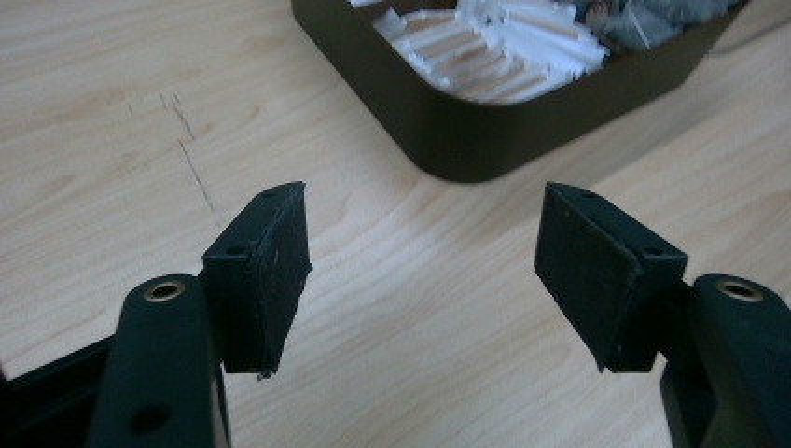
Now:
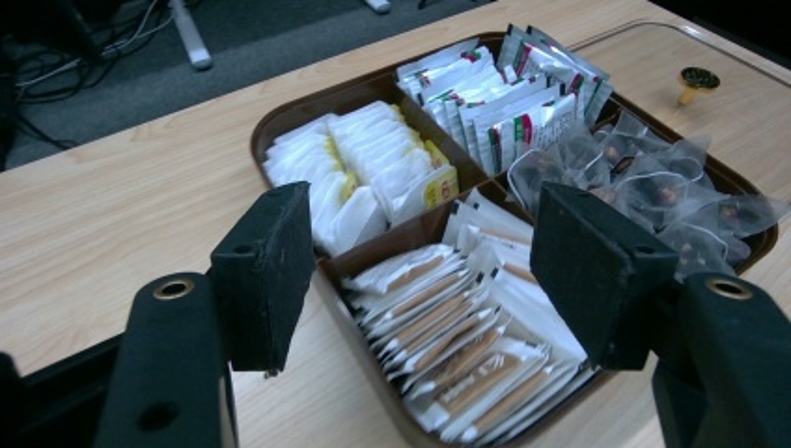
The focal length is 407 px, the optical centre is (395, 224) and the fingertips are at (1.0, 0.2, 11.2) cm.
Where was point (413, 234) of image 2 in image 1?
[426, 6]
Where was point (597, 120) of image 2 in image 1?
out of view
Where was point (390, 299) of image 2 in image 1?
[410, 35]
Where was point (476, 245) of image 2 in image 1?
[484, 7]
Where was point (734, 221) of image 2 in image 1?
out of view
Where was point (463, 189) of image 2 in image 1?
out of view
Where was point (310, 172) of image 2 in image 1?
out of view
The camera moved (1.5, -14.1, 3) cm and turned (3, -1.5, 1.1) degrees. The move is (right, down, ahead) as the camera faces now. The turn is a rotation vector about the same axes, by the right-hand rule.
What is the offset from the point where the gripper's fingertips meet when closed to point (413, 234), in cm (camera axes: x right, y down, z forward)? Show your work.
In image 1: (426, 6)
Lens distortion: small
With the camera's turn undone = (426, 6) rotated by (-3, 1.5, -1.1) degrees = (432, 32)
Parallax in y = 32 - 234 = -202 px
Pixels from centre = 32 - 224 = -192 px
Depth = (focal length * move down - pixels from centre * move ahead) / parallax = (407 * (-14.1) - (-192) * 3) / (-202) = (-5738.7 - (-576)) / (-202) = -5162.7 / (-202) = 25.6 cm
Right of the camera = (x - centre x) * depth / focal length = (413 - 395) * 25.6 / 407 = 1.1 cm
Down from the camera = (y - centre y) * depth / focal length = (234 - 224) * 25.6 / 407 = 0.6 cm
Offset = (right, down, depth) - fingertips = (1.1, 0.6, 25.6) - (1.0, 0.2, 11.2) = (0.1, 0.4, 14.4) cm
Between the fingers? no
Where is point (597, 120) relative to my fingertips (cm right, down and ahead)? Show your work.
In image 1: out of view, so can't triangulate
Estimated depth ~ 31.0 cm
Right of the camera ~ 15.6 cm
Down from the camera ~ -8.0 cm
Offset = (right, down, depth) - fingertips = (15.6, -8.0, 31.0) - (1.0, 0.2, 11.2) = (14.6, -8.2, 19.8) cm
Between the fingers? no
